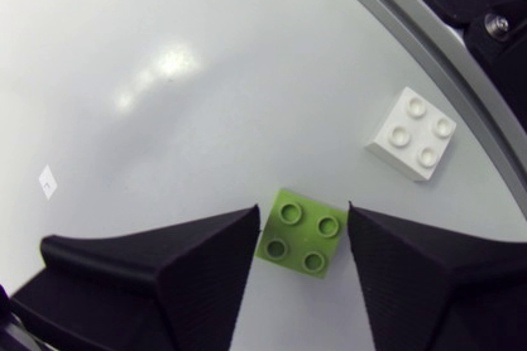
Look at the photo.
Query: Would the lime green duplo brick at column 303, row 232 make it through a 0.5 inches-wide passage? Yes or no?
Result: no
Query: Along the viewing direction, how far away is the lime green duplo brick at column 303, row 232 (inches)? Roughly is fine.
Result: 5
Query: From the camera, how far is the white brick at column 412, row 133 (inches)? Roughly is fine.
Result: 5
